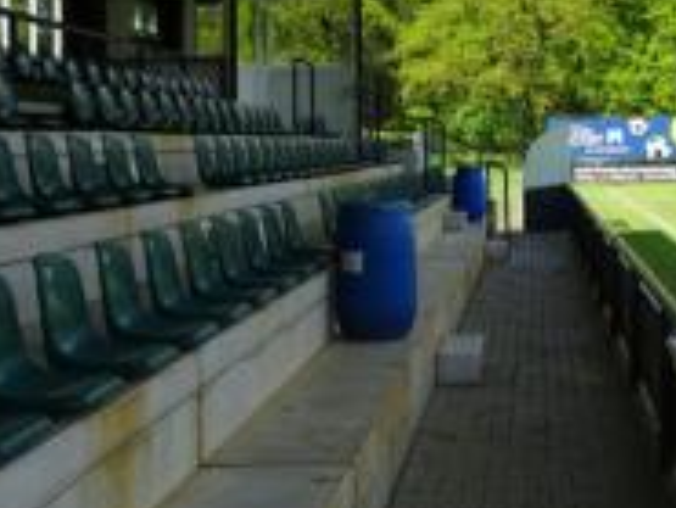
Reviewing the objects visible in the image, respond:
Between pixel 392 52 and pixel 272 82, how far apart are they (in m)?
37.8

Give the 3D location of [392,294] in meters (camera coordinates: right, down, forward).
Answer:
(0.35, 0.25, 9.32)

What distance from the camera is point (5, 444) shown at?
3.85 meters

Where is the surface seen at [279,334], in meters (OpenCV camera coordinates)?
(-0.29, 0.40, 7.75)

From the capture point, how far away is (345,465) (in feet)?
19.6

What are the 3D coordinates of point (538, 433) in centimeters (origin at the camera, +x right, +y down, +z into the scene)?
(123, 109, 912)

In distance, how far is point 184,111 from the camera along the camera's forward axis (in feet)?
49.8

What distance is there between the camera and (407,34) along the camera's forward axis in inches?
2454

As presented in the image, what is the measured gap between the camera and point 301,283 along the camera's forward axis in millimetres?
8579

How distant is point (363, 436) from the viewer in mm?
6591

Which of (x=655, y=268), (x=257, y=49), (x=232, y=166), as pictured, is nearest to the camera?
(x=232, y=166)

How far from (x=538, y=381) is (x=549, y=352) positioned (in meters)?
1.45

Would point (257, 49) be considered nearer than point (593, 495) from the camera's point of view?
No

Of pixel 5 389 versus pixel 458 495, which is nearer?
pixel 5 389

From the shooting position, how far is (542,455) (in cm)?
852

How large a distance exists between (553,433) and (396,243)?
1.51 metres

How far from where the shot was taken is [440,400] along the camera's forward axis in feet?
33.7

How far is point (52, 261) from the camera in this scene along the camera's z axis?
5221 millimetres

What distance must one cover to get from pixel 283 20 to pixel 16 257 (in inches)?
2411

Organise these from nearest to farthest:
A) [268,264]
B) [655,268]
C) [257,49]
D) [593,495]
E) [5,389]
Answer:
[5,389] < [593,495] < [268,264] < [655,268] < [257,49]

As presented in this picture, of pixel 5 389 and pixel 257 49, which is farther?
pixel 257 49

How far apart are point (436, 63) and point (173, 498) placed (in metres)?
55.5

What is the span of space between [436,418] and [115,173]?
2.57 metres
